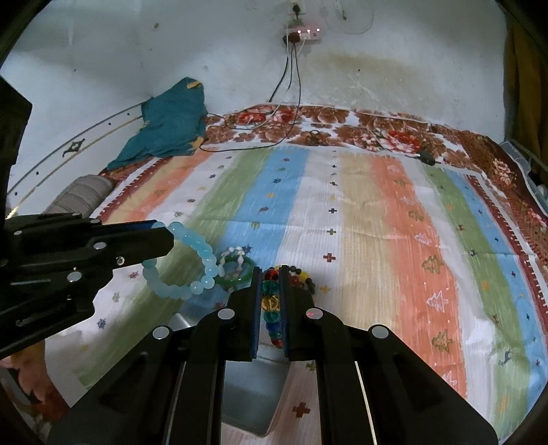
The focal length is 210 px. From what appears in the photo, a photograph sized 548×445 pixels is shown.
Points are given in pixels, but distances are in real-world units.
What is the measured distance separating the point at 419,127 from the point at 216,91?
1.008 metres

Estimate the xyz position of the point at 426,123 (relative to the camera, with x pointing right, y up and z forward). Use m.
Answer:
(0.711, 0.464, 0.701)

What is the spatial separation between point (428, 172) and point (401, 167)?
0.346 ft

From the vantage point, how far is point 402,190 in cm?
45.1

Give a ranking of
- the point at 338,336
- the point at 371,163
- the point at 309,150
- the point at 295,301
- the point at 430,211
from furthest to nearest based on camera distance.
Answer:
the point at 309,150 > the point at 371,163 > the point at 430,211 > the point at 295,301 > the point at 338,336

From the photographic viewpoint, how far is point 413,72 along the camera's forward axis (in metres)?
0.589

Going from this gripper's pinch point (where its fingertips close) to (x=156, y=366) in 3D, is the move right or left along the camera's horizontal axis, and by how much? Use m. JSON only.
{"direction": "left", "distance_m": 0.037}

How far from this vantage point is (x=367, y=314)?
243 millimetres

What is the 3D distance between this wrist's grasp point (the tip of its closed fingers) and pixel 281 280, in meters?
0.026

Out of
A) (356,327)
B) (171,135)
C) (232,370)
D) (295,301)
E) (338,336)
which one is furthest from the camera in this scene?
(171,135)

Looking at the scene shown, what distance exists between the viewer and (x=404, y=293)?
0.842 ft

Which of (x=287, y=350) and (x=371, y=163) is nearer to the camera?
(x=287, y=350)

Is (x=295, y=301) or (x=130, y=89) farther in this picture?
(x=130, y=89)

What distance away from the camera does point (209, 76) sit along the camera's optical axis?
0.863 m

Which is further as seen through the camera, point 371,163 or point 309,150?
point 309,150

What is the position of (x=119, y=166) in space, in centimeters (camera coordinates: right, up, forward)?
(-66.7, 24.7, 71.3)

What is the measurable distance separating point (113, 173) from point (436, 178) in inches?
46.65

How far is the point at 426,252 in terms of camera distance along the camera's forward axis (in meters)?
0.303

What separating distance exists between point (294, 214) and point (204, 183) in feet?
0.902

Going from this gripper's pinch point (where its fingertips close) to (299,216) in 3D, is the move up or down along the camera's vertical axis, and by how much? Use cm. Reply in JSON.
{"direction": "up", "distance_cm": 5.1}

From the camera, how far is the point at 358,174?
52.2 centimetres

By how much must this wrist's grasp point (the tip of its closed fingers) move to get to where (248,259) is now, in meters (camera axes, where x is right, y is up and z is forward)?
(-0.041, -0.023, 0.210)

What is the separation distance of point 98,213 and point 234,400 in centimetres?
64.5

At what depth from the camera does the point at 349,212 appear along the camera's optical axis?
1.314ft

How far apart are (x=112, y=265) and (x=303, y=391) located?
221 mm

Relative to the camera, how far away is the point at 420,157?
1.913 ft

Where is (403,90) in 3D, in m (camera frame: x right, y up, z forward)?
(0.583, 0.597, 0.664)
